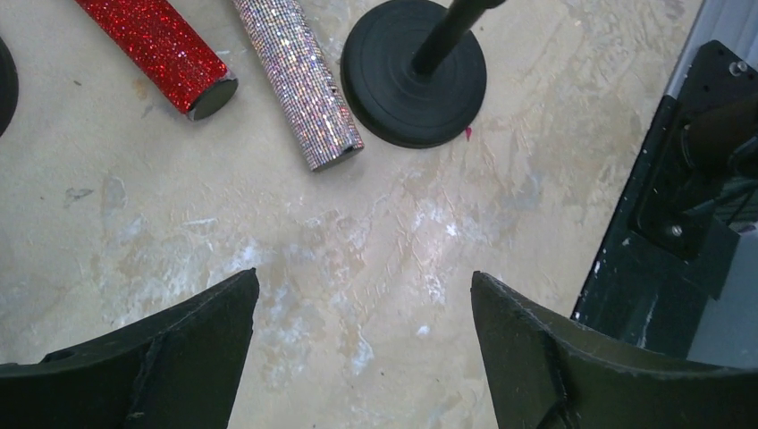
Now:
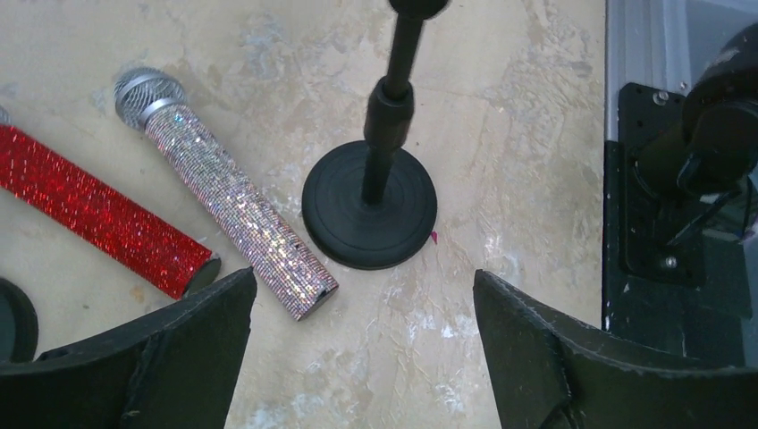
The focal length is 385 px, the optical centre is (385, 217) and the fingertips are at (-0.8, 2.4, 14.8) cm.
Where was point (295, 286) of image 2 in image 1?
[322, 131]
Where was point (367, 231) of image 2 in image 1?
[406, 102]
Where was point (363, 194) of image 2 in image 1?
[414, 60]
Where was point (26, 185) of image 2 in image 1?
out of view
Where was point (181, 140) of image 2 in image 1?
out of view
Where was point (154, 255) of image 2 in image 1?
[163, 52]
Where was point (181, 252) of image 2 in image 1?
[194, 59]
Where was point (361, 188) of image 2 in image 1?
[415, 53]
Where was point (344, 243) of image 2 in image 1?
[379, 105]
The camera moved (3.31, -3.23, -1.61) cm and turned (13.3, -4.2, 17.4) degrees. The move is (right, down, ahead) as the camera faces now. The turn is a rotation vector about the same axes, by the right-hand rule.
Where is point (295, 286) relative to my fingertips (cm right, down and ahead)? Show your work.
Same point in image 1: (322, 131)
Lens distortion: small
Corrected for the turn = (322, 131) rotated by (-13.3, 4.2, -17.4) degrees = (342, 239)
Parallax in x = 342 - 295 = 47 px
Pixels from centre = 342 - 385 = -43 px
Depth = (focal length × move right - pixels from centre × move ahead) / parallax = (385 × 3.31 - (-43) × (-1.61)) / 47 = (1274.35 - 69.23) / 47 = 1205.12 / 47 = 25.6 cm
Right of the camera = (x - centre x) × depth / focal length = (295 - 385) × 25.6 / 385 = -6.0 cm
Down from the camera = (y - centre y) × depth / focal length = (286 - 217) × 25.6 / 385 = 4.6 cm
Offset = (right, down, depth) - fingertips = (-6.0, 4.6, 25.6) - (-0.8, 2.4, 14.8) = (-5.2, 2.2, 10.8) cm
Is that point where the fingertips would close? no
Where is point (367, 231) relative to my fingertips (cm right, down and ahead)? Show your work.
Same point in image 1: (406, 102)
Lens distortion: small
Corrected for the turn = (406, 102) rotated by (-13.3, 4.2, -17.4) degrees = (412, 188)
Parallax in x = 412 - 367 = 45 px
Pixels from centre = 412 - 385 = 27 px
Depth = (focal length × move right - pixels from centre × move ahead) / parallax = (385 × 3.31 - 27 × (-1.61)) / 45 = (1274.35 - (-43.47)) / 45 = 1317.82 / 45 = 29.3 cm
Right of the camera = (x - centre x) × depth / focal length = (367 - 385) × 29.3 / 385 = -1.4 cm
Down from the camera = (y - centre y) × depth / focal length = (231 - 217) × 29.3 / 385 = 1.1 cm
Offset = (right, down, depth) - fingertips = (-1.4, 1.1, 29.3) - (-0.8, 2.4, 14.8) = (-0.6, -1.3, 14.5) cm
Is that point where the fingertips would close? no
